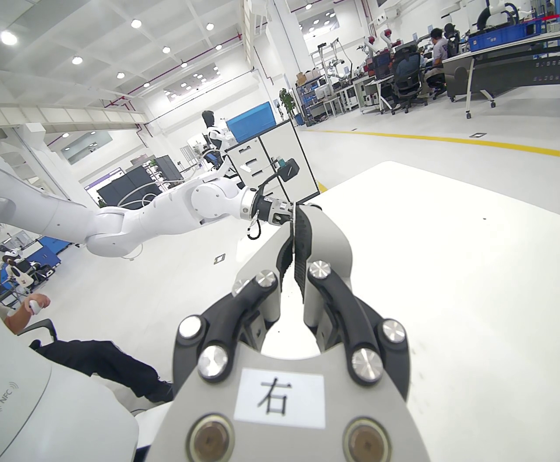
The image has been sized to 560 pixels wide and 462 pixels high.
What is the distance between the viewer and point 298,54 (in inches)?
202.08

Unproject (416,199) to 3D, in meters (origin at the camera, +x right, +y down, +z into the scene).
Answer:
(0.316, -0.051, 0.479)

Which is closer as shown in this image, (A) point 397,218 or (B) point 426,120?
(A) point 397,218

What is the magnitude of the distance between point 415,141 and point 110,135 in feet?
24.11

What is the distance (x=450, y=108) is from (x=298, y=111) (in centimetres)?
427.1

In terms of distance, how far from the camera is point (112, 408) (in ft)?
1.00

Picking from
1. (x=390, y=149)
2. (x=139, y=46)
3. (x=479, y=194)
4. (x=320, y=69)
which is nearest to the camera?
(x=479, y=194)

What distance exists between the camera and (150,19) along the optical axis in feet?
11.58

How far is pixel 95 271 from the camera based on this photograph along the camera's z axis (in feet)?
12.86

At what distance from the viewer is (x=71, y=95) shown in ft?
13.82

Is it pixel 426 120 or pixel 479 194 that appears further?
pixel 426 120

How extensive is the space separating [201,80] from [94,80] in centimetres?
275.4

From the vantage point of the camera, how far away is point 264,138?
2186 mm

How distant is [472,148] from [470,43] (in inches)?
51.37

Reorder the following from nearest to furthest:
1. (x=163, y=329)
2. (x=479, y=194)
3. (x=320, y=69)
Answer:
(x=479, y=194) → (x=163, y=329) → (x=320, y=69)

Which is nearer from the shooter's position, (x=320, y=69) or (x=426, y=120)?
(x=426, y=120)

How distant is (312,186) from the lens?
8.036ft

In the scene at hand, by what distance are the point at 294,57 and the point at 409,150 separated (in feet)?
14.76

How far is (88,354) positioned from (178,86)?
719.9 centimetres

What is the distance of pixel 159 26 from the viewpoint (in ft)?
12.61

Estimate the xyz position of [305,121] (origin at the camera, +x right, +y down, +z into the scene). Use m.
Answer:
(0.736, -3.029, 6.271)

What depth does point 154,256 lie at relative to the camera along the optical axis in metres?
3.56

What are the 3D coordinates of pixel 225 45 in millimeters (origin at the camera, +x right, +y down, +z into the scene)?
(-1687, -5218, 5838)
